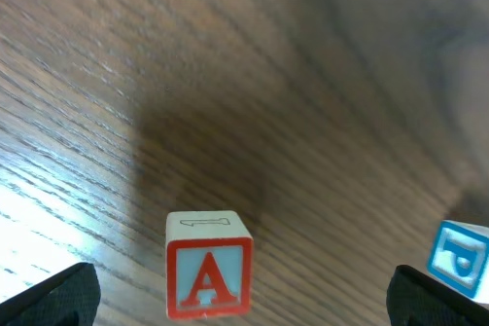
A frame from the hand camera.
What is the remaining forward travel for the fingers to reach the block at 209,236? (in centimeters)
~1.5 cm.
